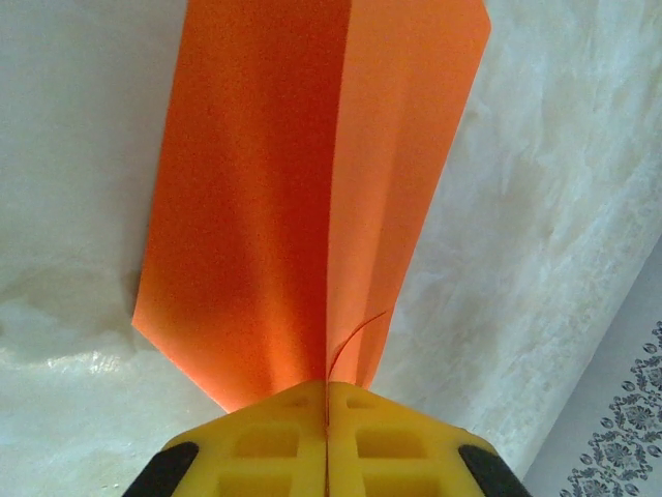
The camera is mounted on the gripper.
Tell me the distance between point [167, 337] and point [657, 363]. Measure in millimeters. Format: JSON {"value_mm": 665}
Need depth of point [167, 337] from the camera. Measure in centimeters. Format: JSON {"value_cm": 9.8}
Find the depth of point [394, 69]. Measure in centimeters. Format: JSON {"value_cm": 11.0}
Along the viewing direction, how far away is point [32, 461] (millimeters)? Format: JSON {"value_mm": 89}
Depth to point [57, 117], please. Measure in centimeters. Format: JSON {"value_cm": 6.9}
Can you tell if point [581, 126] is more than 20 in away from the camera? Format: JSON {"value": false}
